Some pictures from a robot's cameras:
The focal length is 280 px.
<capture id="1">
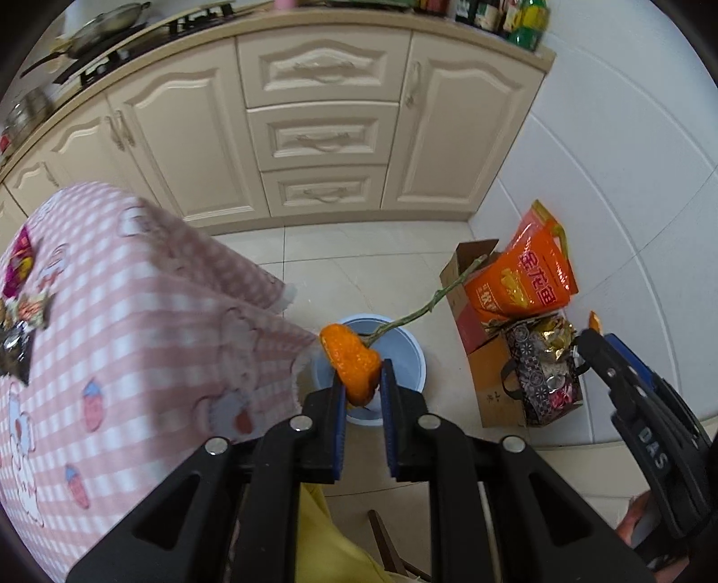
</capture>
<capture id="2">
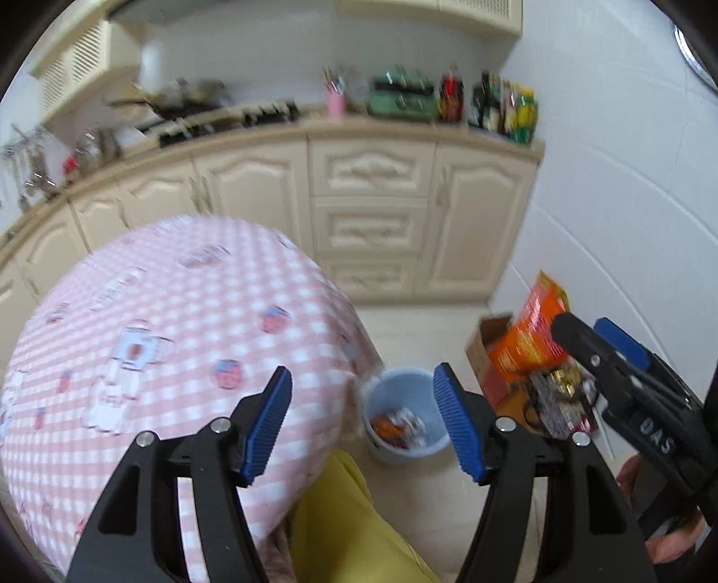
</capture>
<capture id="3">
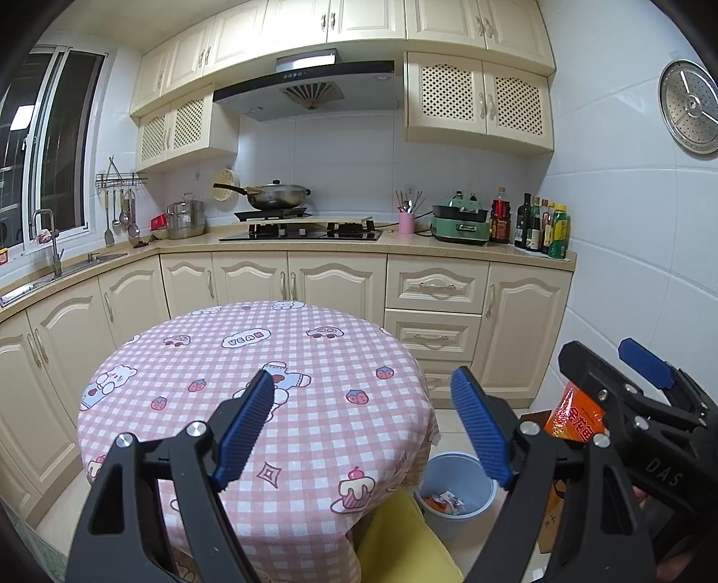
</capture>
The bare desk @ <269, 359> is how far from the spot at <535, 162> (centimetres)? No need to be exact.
159
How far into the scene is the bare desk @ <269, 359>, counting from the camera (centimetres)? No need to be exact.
41
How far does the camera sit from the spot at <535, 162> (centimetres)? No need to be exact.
117
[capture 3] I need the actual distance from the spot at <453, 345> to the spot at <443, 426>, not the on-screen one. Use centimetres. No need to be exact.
39
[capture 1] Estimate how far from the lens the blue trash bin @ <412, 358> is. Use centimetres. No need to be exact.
62
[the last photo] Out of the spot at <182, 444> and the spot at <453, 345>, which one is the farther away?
spot at <453, 345>
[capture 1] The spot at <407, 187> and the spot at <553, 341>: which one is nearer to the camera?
spot at <553, 341>
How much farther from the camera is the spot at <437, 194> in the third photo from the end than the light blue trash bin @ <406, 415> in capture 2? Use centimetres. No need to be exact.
13
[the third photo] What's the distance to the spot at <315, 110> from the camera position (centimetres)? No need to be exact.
132
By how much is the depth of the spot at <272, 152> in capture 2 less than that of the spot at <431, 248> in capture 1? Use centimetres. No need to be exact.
30
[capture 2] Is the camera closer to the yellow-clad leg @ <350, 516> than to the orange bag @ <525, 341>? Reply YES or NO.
YES
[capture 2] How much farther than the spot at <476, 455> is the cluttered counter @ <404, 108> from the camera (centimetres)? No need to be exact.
69
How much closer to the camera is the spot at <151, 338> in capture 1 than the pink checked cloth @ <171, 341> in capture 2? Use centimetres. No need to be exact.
9
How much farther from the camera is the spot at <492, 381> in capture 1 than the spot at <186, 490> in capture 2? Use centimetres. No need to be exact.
57
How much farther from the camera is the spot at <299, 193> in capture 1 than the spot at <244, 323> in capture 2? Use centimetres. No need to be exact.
62
